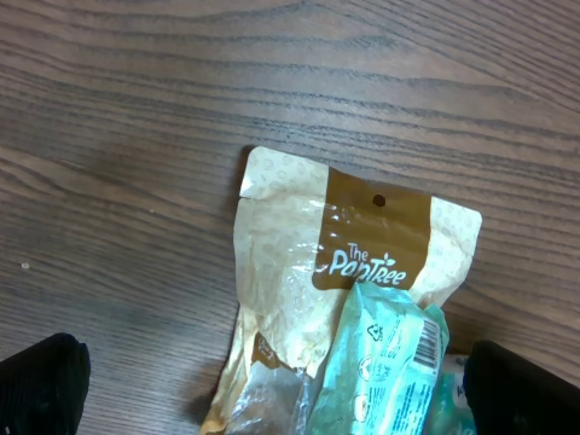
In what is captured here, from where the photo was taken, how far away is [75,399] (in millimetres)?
94

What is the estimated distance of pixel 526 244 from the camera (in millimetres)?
262

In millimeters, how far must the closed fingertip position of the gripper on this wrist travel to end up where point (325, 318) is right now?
111

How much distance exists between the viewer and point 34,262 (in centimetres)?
21.1

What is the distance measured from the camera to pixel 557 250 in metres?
0.268

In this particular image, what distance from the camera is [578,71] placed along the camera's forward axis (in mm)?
243

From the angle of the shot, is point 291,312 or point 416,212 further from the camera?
point 416,212

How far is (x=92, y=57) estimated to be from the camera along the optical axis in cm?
19.5

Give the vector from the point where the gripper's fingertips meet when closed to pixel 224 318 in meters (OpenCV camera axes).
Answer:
(-0.035, 0.027, 0.142)

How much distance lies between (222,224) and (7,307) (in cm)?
13.0

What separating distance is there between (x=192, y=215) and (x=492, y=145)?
18.5 cm

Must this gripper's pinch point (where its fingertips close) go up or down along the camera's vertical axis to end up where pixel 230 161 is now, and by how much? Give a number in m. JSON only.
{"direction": "up", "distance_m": 0.065}

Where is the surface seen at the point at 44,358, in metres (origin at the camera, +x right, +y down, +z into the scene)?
(-0.052, 0.030, 0.080)

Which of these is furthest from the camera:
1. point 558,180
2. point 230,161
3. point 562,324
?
point 562,324

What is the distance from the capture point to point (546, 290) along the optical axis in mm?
273

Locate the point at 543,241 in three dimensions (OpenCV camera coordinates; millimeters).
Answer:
(167, 16, 264)

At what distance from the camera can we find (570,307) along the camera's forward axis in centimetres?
28.0

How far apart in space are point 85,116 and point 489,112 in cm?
23.0

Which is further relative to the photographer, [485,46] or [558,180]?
[558,180]

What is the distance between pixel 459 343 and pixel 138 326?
0.210 meters

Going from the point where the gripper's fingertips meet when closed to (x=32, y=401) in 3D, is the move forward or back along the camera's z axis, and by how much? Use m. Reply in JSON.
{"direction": "back", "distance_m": 0.019}

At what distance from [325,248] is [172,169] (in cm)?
9.4

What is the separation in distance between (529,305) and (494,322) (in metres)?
0.027

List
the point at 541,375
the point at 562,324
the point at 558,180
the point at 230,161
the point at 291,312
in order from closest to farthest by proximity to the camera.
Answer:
the point at 541,375 < the point at 291,312 < the point at 230,161 < the point at 558,180 < the point at 562,324

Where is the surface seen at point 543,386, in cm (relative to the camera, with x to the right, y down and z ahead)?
(4.6, 3.1, 7.2)

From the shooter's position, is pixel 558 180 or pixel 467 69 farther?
pixel 558 180

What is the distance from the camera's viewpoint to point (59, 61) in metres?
0.192
